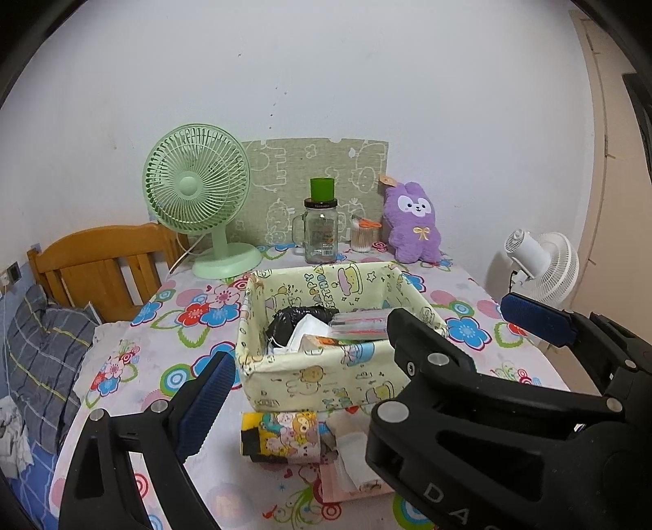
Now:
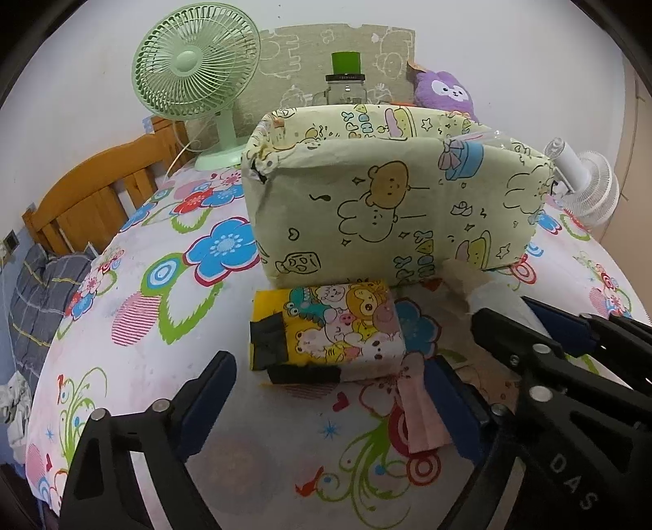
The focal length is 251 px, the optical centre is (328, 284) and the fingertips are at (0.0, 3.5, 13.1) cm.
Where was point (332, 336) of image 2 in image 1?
[283, 442]
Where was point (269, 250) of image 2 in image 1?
[251, 396]
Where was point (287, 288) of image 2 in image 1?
[261, 412]
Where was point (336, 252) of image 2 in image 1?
[287, 399]
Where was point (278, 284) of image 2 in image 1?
[256, 409]
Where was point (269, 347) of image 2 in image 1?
[251, 444]
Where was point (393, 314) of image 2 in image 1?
[317, 432]
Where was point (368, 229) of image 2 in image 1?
[304, 390]
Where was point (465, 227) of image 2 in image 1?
[368, 382]
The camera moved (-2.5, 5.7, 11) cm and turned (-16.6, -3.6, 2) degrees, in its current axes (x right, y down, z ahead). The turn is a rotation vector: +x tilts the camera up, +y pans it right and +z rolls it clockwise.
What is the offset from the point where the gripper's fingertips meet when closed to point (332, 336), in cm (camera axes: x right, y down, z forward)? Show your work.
In image 1: (283, 442)
Lens distortion: too large to triangulate
Depth ~ 11.6 cm
Right of the camera = (x - centre x) * depth / focal length = (332 - 328) * 11.6 / 251 = 0.2 cm
Down from the camera = (y - centre y) * depth / focal length = (336 - 284) * 11.6 / 251 = 2.4 cm
Offset = (right, down, depth) - fingertips = (0.2, 2.4, 11.6) - (0.0, 3.5, 13.1) = (0.2, -1.1, -1.5) cm
Is that point where the fingertips would close? maybe
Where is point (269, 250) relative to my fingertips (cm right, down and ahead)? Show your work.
In image 1: (251, 396)
Lens distortion: too large to triangulate
Depth ~ 12.1 cm
Right of the camera = (x - centre x) * depth / focal length = (269 - 328) * 12.1 / 251 = -2.8 cm
Down from the camera = (y - centre y) * depth / focal length = (250 - 284) * 12.1 / 251 = -1.6 cm
Offset = (right, down, depth) - fingertips = (-2.8, -1.6, 12.1) - (0.0, 3.5, 13.1) = (-2.8, -5.1, -1.0) cm
Is that point where the fingertips would close? no
